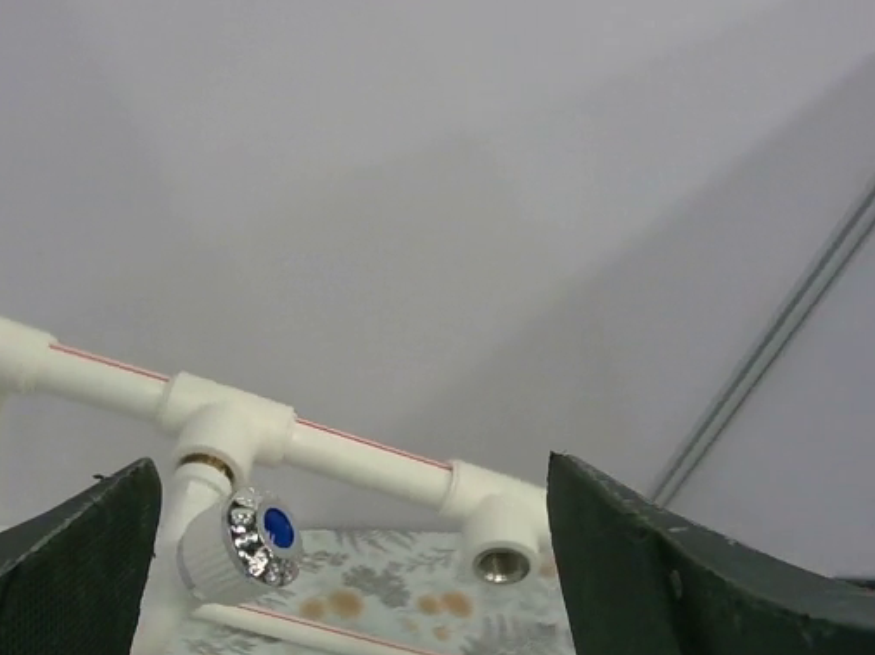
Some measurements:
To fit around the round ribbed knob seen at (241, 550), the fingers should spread 4 cm.
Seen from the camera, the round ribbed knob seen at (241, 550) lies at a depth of 23 cm.
